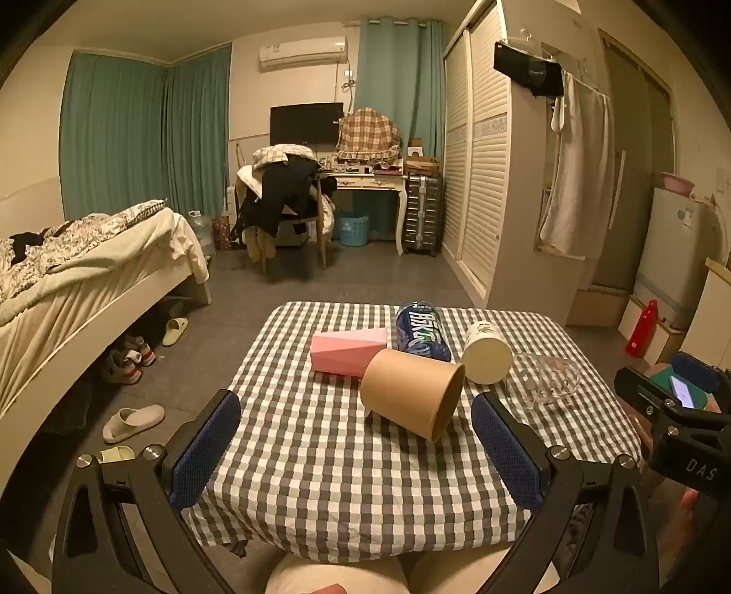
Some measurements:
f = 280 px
Operator: Which is further off, pixel column 216, row 198 or pixel column 299, row 114?
Robot: Pixel column 216, row 198
Operator: How far into the scene is pixel column 376, row 493, counting from the camera?
Robot: Roughly 0.22m
Operator: Depth check: which is nearer the camera, pixel column 373, row 449 or pixel column 138, row 328?
Robot: Pixel column 373, row 449
